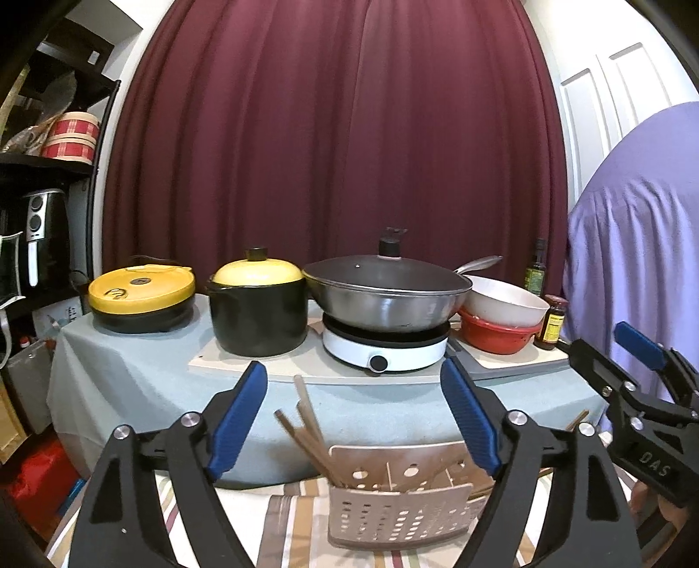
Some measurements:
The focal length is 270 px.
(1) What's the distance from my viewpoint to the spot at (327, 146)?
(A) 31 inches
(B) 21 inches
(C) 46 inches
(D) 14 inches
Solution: A
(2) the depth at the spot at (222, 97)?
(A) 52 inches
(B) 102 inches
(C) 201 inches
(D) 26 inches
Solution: D
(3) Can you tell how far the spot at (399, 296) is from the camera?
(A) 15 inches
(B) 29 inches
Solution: A
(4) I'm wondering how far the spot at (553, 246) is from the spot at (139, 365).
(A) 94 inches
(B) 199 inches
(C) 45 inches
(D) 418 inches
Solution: C
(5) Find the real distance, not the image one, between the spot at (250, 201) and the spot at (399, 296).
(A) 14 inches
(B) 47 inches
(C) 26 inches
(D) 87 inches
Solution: C
